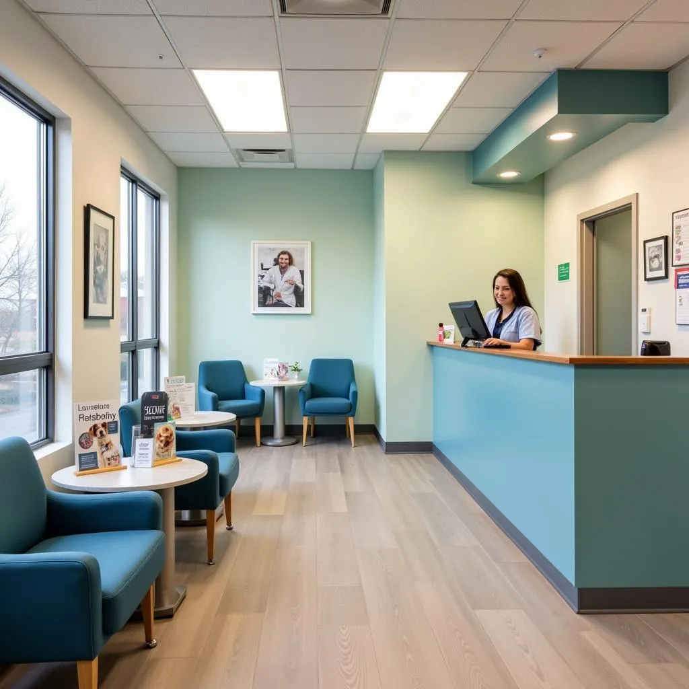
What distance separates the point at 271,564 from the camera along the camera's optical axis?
2734 millimetres

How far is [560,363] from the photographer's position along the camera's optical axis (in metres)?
2.35

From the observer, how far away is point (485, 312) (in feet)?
16.6

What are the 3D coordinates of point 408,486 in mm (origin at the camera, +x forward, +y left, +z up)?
(4059, -474, -1044)

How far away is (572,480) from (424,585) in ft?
2.69

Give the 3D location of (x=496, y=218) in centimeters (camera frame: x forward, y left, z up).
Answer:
(509, -141, 117)

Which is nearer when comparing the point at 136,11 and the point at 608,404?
the point at 608,404

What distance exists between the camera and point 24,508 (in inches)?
77.5

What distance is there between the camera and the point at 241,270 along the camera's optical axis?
5770 mm

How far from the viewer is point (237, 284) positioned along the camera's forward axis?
5773 mm

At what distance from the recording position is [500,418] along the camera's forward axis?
126 inches

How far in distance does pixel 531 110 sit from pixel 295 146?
2.06 m

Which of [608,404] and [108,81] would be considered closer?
[608,404]

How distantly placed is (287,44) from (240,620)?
9.53ft

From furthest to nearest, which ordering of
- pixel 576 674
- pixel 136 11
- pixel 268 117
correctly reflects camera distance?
pixel 268 117 → pixel 136 11 → pixel 576 674

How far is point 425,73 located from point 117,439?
2790mm

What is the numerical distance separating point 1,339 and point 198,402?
2.96 m

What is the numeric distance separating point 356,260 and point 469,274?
130 centimetres

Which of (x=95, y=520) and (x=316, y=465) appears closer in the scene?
(x=95, y=520)

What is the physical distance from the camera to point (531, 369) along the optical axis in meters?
2.71

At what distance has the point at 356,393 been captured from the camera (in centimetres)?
532

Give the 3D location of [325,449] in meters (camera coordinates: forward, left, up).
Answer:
(5.27, 0.18, -1.00)

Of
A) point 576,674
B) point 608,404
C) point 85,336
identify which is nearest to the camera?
point 576,674
